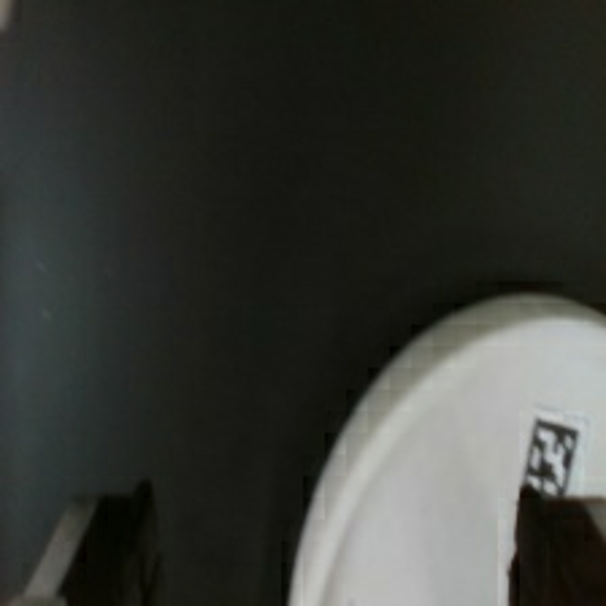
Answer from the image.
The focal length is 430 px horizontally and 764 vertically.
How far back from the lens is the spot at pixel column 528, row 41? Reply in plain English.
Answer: I'd say 16 cm.
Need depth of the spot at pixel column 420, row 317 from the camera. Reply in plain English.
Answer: That's 17 cm.
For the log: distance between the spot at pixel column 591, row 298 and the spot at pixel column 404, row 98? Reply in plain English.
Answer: Just about 9 cm.
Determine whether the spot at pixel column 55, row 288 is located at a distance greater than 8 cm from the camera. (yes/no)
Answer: Yes
